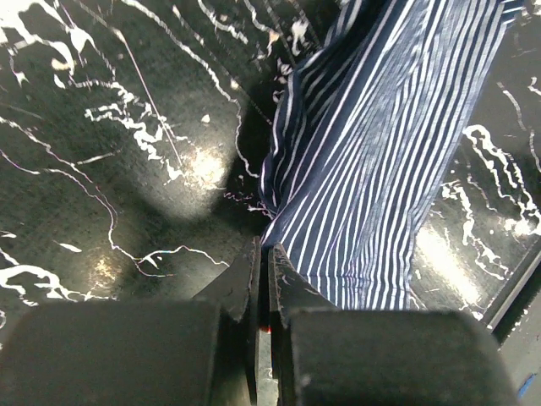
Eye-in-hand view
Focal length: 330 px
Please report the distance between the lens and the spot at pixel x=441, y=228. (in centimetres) 26.8
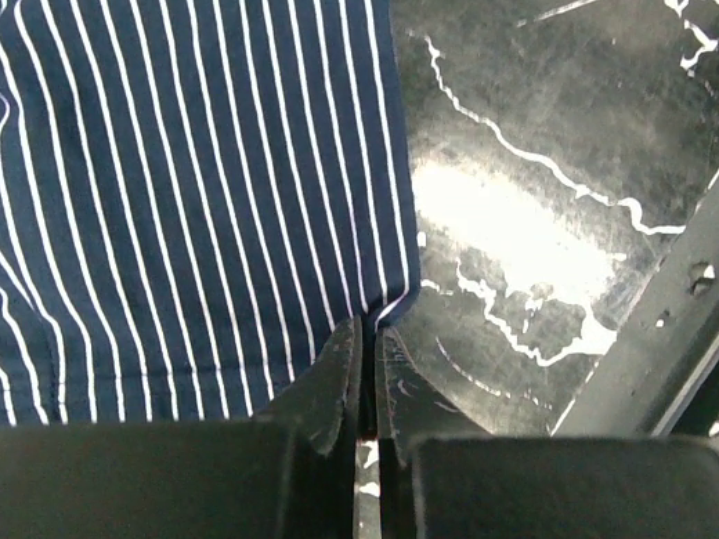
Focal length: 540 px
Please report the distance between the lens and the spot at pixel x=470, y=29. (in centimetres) 13.7
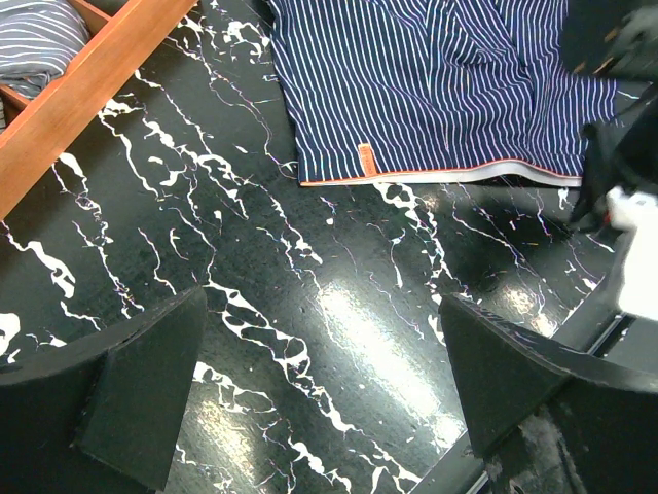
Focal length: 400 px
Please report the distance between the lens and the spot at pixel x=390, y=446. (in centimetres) 30.2
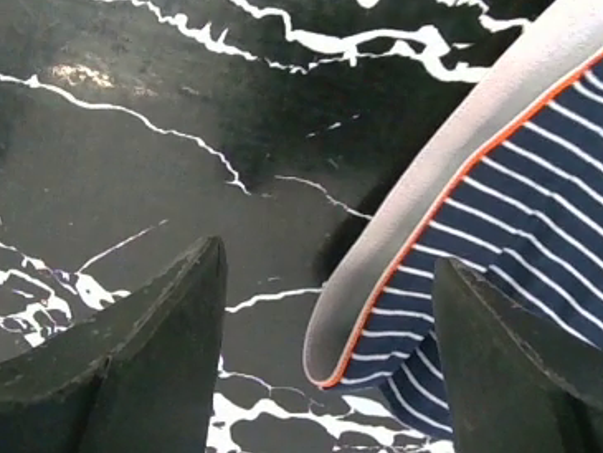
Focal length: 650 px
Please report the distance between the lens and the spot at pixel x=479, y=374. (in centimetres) 10.1
